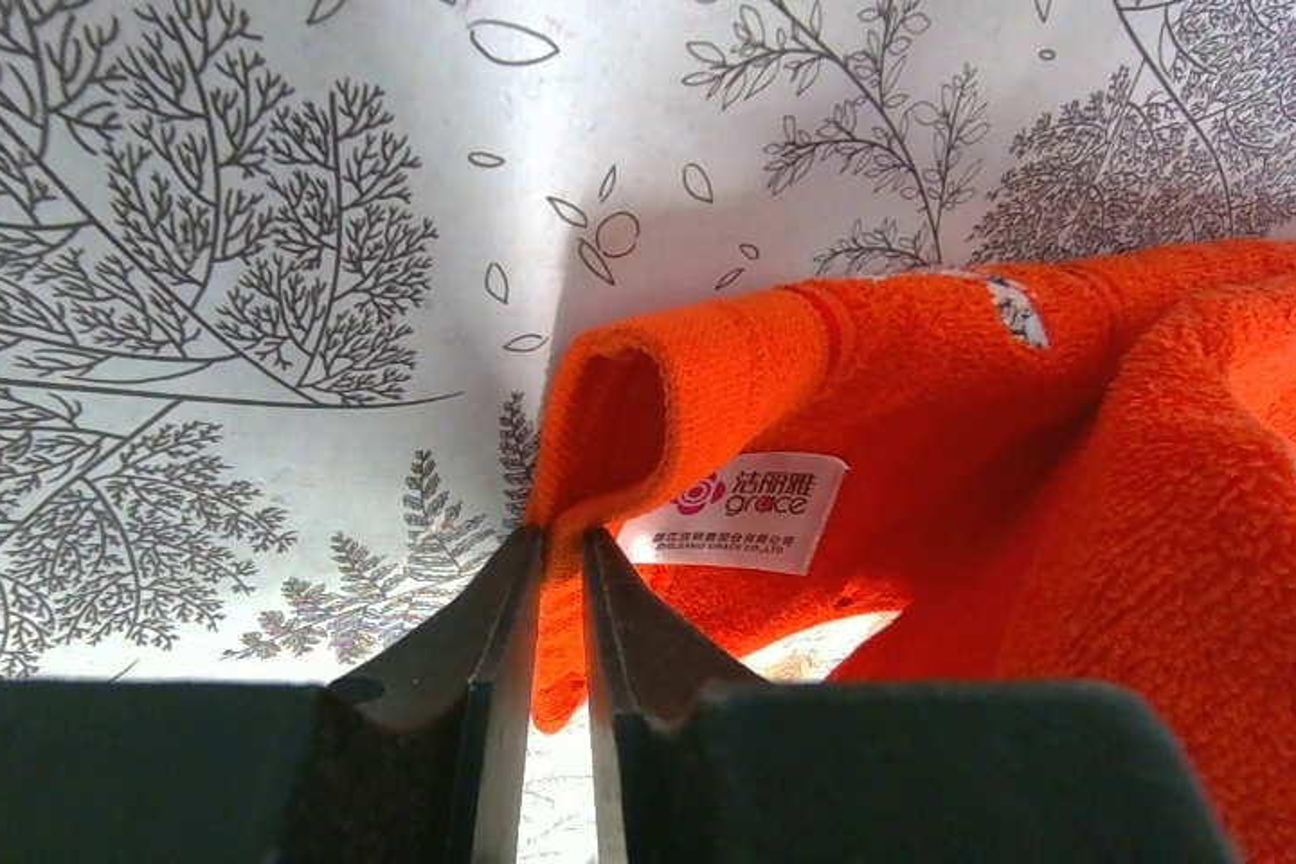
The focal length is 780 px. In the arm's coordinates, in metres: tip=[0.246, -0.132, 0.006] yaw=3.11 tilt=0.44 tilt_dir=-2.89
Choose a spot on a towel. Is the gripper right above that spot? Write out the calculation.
Towel: pixel (1070, 413)
Going straight down, the gripper lands at: (550, 526)
Error right in the image ≈ 0.100 m
Error up in the image ≈ 0.017 m
Image right, in the arm's axes = (cos(yaw), sin(yaw)) = (cos(3.11), sin(3.11)) = (-1.000, 0.032)
Image up, in the arm's axes = (-sin(yaw), cos(yaw)) = (-0.032, -1.000)
Move = error right × image right + error up × image up = 0.100 × (-1.000, 0.032) + 0.017 × (-0.032, -1.000) = (-0.101, -0.014) m
Goal = tip + move = (0.246, -0.132) + (-0.101, -0.014) = (0.145, -0.146) m
Distance to move = √((-0.101)² + (-0.014)²) = 0.102 m
Lined up (within 0.02 m)? 0.102 ≥ 0.02, so no
